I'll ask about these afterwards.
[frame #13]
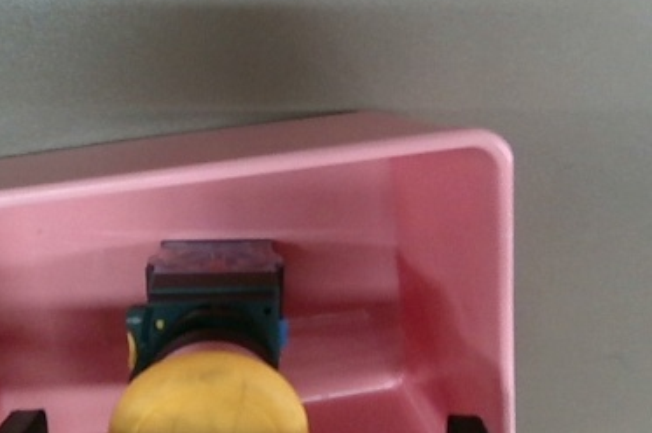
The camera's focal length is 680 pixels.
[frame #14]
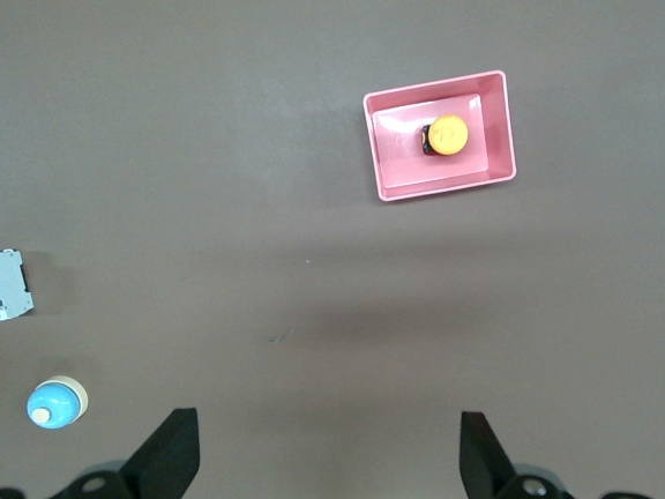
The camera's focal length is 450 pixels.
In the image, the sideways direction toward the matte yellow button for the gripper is right.
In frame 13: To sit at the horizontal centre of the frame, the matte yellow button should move right.
